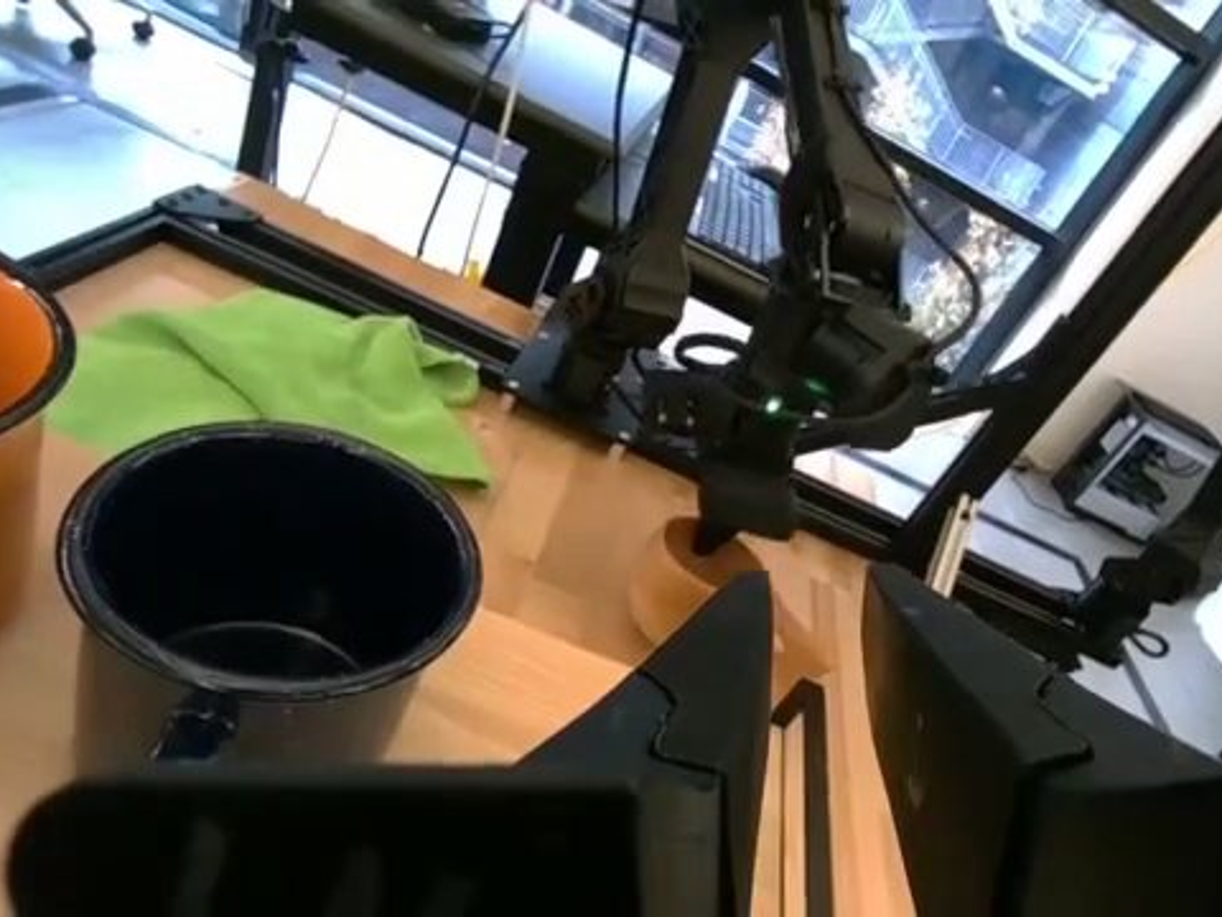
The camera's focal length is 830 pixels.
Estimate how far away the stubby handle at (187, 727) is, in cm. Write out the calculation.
Actual size ≈ 1.4 cm
Endpoints: (168, 718), (223, 745)
Size in pixels = √((223 - 168)² + (745 - 718)²) = 61 px
Distance = focal length · actual size / size in pixels = 830 · 1.4 / 61 = 19.0 cm
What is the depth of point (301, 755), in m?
0.21
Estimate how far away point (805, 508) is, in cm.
82.5
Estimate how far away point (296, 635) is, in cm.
29.8
